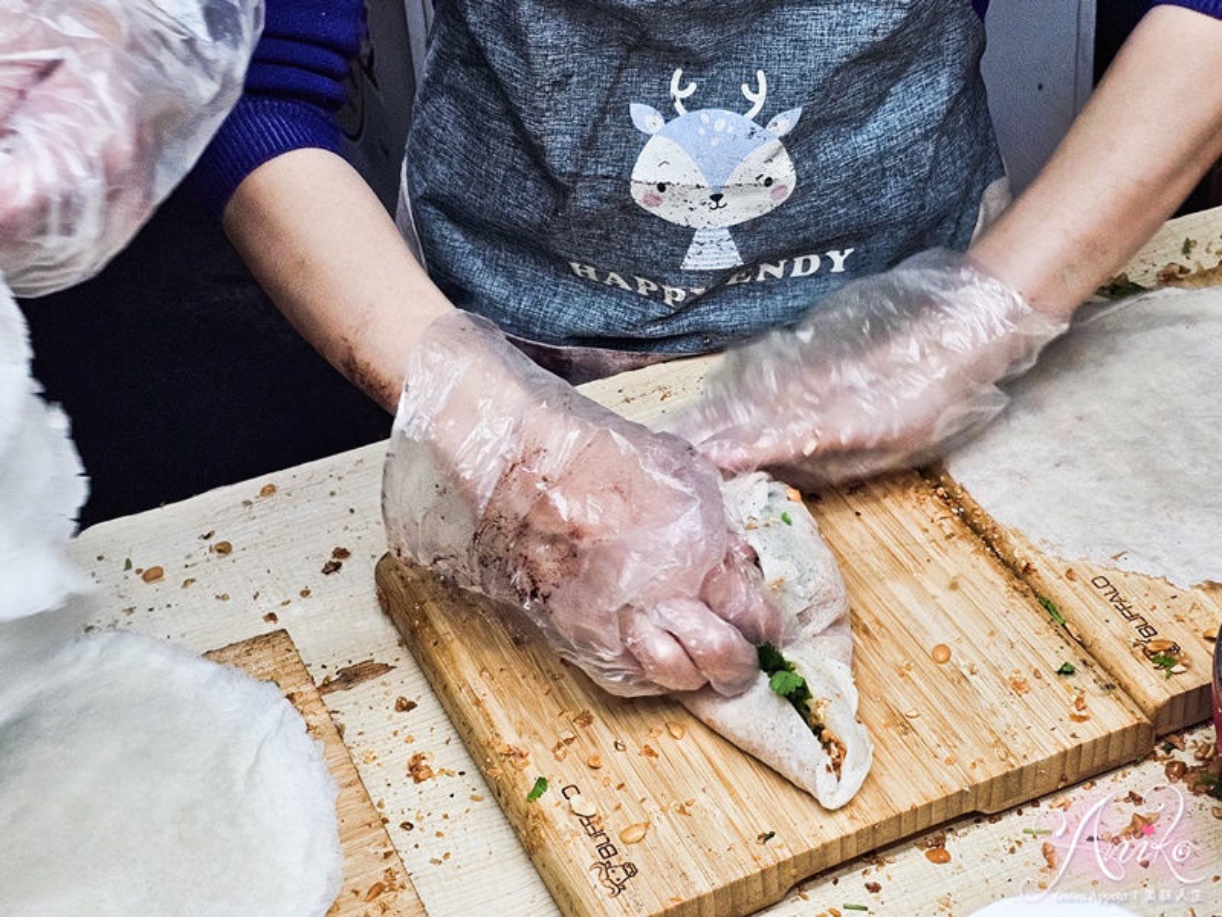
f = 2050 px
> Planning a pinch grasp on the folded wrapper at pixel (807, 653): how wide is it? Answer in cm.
7.3 cm
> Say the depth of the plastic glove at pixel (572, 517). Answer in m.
0.808 m
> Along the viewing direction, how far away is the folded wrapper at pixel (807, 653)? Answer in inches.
32.4 in
